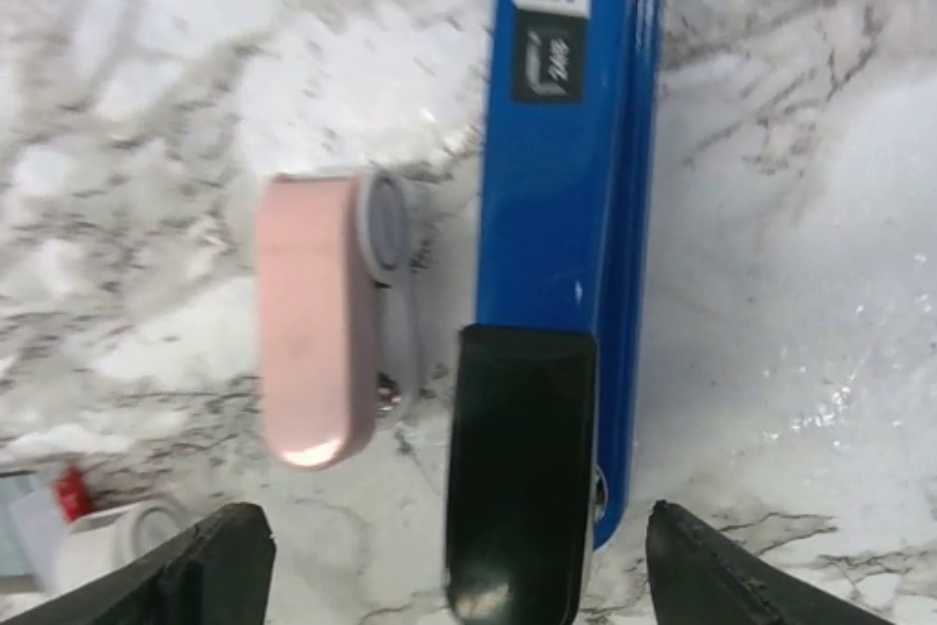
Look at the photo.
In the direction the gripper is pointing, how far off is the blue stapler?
1.9 centimetres

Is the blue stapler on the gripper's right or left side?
right

